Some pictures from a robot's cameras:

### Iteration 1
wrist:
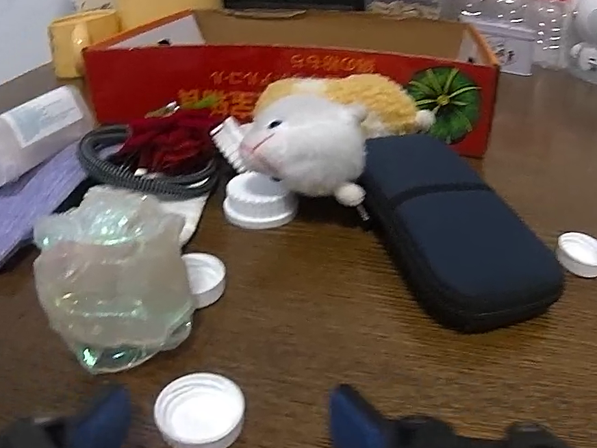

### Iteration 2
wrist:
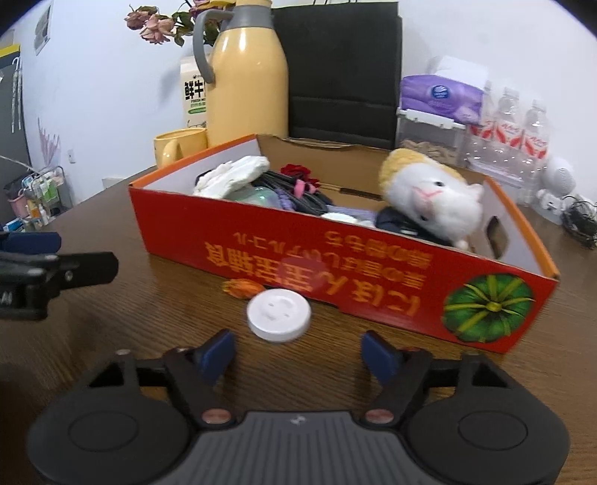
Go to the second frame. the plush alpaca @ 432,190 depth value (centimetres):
17
